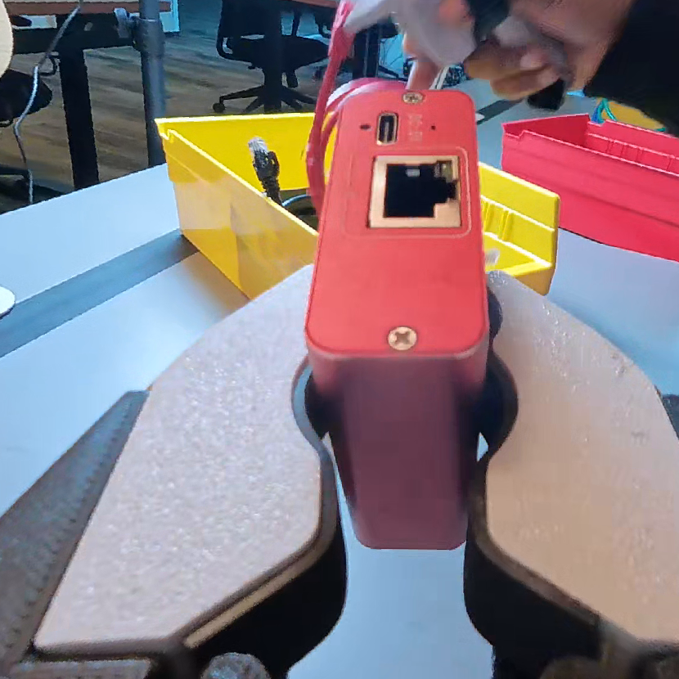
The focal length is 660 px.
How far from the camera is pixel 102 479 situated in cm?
8.4

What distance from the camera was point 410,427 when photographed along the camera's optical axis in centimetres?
9.3

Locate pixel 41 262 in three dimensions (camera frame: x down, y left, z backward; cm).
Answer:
(-6.3, 23.9, -56.6)

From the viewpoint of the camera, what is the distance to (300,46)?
3771mm

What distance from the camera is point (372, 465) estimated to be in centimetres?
10.2

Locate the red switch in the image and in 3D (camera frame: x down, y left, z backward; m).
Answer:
[397, 329], at (-0.001, -0.008, -0.083)

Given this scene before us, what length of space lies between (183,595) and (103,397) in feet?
1.193

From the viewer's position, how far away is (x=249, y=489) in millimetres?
80

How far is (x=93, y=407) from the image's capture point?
40.4cm

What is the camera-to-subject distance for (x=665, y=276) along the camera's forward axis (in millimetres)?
621

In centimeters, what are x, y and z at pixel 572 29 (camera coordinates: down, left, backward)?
(-18.0, -13.6, -36.5)

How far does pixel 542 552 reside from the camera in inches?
2.75
